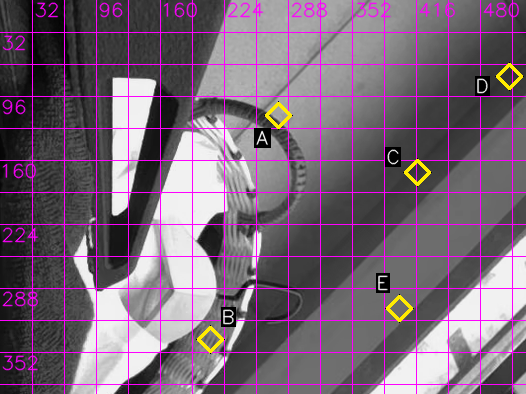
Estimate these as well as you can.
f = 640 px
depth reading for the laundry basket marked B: 62.1 cm
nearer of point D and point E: point E
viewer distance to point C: 105.5 cm
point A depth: 96.6 cm
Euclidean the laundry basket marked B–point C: 54.5 cm
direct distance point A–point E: 32.3 cm
